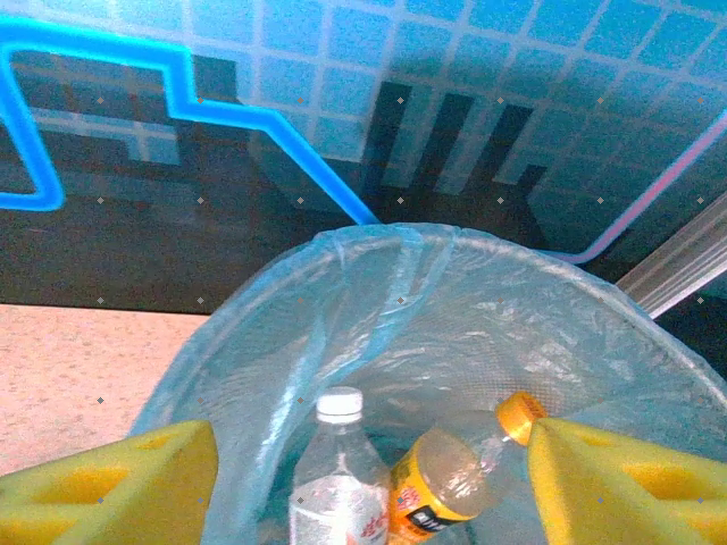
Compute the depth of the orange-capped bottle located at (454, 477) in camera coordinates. 27.8 centimetres
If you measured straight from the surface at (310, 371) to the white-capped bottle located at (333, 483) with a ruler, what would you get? 9.7 centimetres
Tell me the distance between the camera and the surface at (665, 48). 26.6 centimetres
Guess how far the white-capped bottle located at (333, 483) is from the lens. 28.9 centimetres
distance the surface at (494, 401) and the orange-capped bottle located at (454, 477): 5.8 centimetres
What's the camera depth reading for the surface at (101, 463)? 7.1 centimetres
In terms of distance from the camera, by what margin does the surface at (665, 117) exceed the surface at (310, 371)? 6.5 centimetres
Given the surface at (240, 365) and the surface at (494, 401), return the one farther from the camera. The surface at (494, 401)
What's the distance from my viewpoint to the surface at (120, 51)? 25.2 centimetres
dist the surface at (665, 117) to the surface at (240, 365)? 32.2 centimetres
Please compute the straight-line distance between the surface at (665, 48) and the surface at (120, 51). 32.1 centimetres
